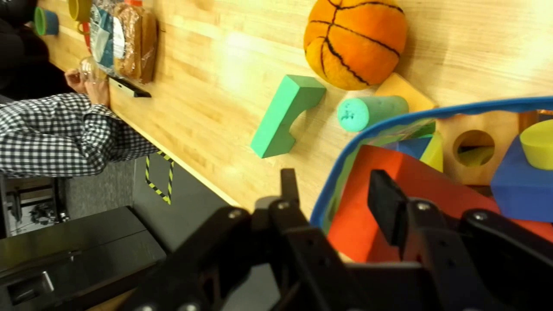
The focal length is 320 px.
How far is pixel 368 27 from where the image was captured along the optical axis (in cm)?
38.2

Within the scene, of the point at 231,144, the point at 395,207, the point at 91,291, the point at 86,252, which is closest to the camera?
the point at 395,207

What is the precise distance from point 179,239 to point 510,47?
2.70 meters

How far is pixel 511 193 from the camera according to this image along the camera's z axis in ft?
0.82

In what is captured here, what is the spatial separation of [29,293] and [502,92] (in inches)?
111.40

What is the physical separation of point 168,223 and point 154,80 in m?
2.10

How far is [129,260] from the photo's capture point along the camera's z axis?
2661 millimetres

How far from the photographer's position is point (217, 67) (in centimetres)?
72.5

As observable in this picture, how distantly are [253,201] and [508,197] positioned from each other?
0.51 m

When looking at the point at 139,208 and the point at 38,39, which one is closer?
the point at 38,39

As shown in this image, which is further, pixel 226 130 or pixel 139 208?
pixel 139 208

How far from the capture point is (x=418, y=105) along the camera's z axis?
424 millimetres

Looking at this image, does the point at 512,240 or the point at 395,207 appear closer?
the point at 512,240

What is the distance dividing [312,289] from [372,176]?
9.9 cm

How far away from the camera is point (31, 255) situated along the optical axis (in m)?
2.43

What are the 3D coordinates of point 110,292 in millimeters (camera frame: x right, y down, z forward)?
(-1281, 1056, 2443)

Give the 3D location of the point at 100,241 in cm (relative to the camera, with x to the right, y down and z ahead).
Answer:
(-150.5, 73.6, 271.4)

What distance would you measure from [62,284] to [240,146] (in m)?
2.37

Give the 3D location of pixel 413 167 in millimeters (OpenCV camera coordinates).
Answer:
(85, 8, 198)

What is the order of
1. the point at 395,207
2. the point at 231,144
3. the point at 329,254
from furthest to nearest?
the point at 231,144 → the point at 395,207 → the point at 329,254

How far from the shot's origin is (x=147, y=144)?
1232 millimetres

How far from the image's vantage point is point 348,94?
512 mm

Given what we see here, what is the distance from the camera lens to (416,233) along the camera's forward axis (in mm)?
105
